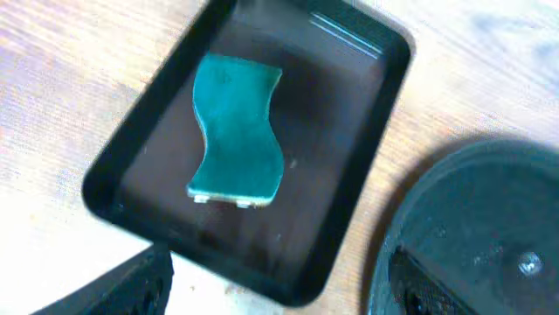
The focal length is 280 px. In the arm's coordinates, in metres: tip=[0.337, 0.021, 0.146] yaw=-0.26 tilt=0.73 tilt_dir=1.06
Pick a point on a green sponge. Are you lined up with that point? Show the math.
Green sponge: at (236, 127)
Spot straight below the gripper: (241, 240)
Offset right in the picture ≈ -0.011 m
Offset up in the picture ≈ 0.090 m
Picture right, in the arm's axes = (cos(yaw), sin(yaw)) = (cos(-0.26), sin(-0.26)) = (0.966, -0.257)
Picture up, in the arm's axes = (-sin(yaw), cos(yaw)) = (0.257, 0.966)
Move = offset right × picture right + offset up × picture up = -0.011 × (0.966, -0.257) + 0.090 × (0.257, 0.966) = (0.013, 0.090) m
New position = tip + move = (0.337, 0.021) + (0.013, 0.090) = (0.350, 0.111) m
Length of the move = √(0.013² + 0.090²) = 0.091 m
Lined up (within 0.02 m)? 0.091 ≥ 0.02, so no
